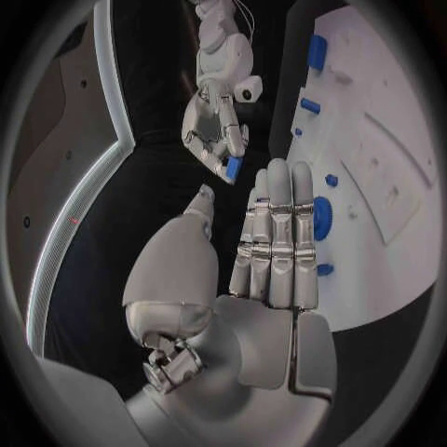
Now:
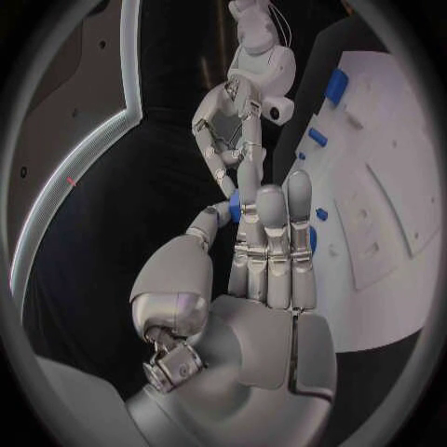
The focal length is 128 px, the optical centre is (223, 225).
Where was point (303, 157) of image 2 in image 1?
[300, 133]
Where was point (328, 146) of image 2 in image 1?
[322, 111]
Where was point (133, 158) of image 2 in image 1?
[133, 185]
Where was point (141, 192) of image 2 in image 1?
[145, 216]
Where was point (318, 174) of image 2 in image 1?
[318, 143]
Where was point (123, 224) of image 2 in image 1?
[132, 251]
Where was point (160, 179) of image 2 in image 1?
[162, 198]
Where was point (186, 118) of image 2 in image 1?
[176, 135]
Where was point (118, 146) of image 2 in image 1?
[116, 178]
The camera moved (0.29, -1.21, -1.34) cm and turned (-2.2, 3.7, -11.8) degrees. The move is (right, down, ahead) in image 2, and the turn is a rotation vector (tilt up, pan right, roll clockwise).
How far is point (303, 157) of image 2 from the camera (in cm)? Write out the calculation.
Same point in image 1: (300, 133)
Lens distortion: too large to triangulate
Depth: about 25.2 cm
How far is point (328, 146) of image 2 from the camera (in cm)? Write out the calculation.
Same point in image 1: (322, 111)
Lens distortion: too large to triangulate
Depth: about 16.9 cm
